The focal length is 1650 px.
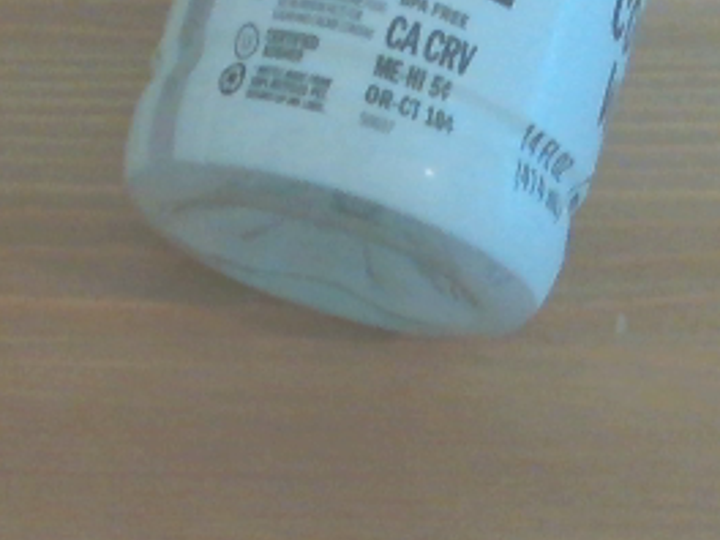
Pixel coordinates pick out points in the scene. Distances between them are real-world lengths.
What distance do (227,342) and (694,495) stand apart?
0.072 meters

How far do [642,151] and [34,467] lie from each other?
0.104 m

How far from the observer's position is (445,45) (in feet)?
0.688

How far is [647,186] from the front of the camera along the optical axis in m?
0.256

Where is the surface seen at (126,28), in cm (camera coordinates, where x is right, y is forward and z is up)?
(-3.6, 25.8, 3.8)

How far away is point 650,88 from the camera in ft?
0.853

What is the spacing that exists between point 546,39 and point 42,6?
8.5cm

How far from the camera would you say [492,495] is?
243 mm

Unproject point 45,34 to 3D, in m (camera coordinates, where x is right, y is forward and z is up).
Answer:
(-0.049, 0.257, 0.037)

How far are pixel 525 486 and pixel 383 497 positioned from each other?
21 millimetres

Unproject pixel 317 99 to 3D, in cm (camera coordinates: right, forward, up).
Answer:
(-0.5, 20.7, 2.1)

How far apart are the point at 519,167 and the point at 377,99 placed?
21 millimetres

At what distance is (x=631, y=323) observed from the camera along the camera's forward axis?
9.88 inches

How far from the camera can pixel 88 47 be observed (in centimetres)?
25.7

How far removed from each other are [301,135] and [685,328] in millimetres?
76

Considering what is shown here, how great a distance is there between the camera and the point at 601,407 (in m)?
0.248

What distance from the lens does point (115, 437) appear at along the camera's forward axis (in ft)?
0.796

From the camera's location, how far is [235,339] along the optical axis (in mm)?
247
